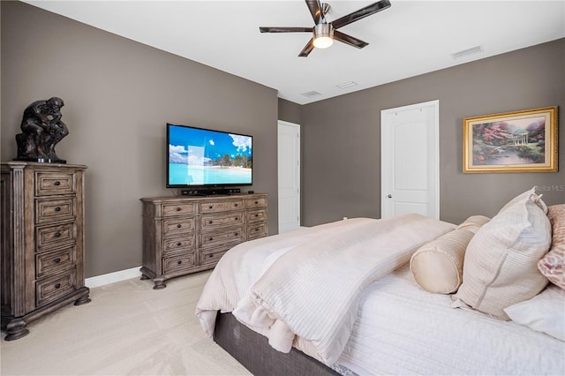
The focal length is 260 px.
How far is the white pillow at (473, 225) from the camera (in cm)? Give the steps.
Opposite edges: (457, 228), (490, 218)
True size ≈ 24.5 cm
Size in the image = sqrt((490 - 457)^2 + (228 - 218)^2) = 34 px
Distance = focal length * true size / size in the image = 260 * 24.5 / 34 = 187.4 cm
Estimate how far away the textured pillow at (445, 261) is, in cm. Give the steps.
Opposite edges: (451, 231), (451, 294)
True size ≈ 25.9 cm
Size in the image = 294 - 231 = 63 px
Distance = focal length * true size / size in the image = 260 * 25.9 / 63 = 106.9 cm
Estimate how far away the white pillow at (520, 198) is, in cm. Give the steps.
Opposite edges: (499, 210), (547, 210)
True size ≈ 26.9 cm
Size in the image = 547 - 499 = 48 px
Distance = focal length * true size / size in the image = 260 * 26.9 / 48 = 145.7 cm
